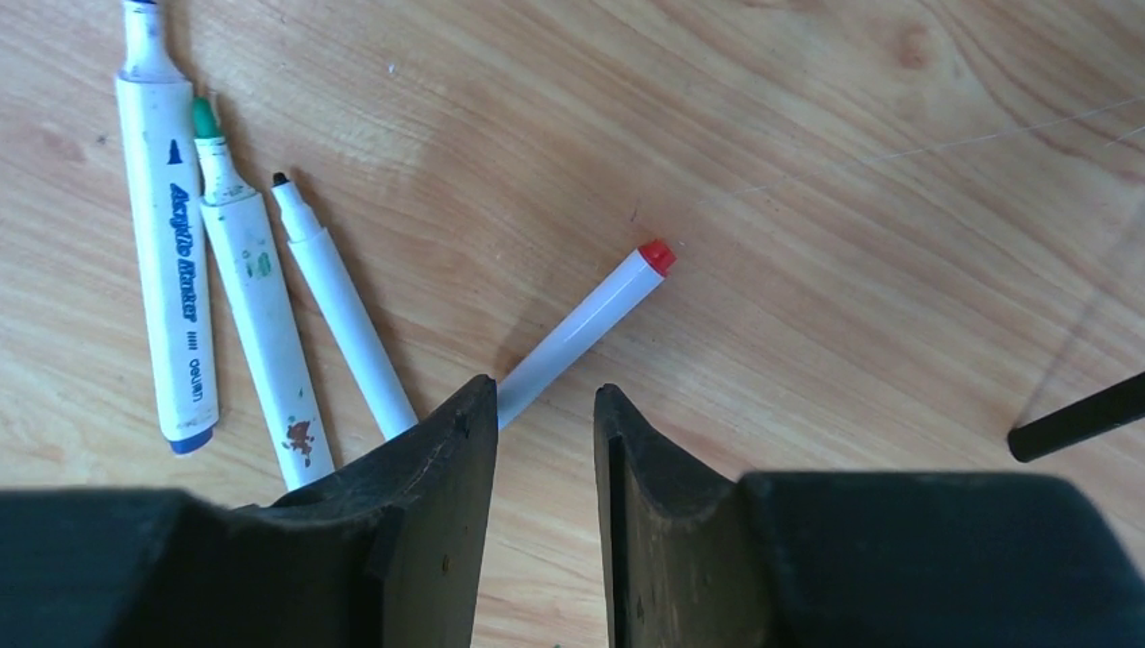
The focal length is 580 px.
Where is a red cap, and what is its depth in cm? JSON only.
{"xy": [658, 255], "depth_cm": 14.0}
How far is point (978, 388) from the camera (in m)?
0.173
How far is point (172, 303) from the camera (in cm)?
13.0
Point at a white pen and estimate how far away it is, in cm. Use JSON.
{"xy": [236, 222], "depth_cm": 12.2}
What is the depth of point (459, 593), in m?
0.102
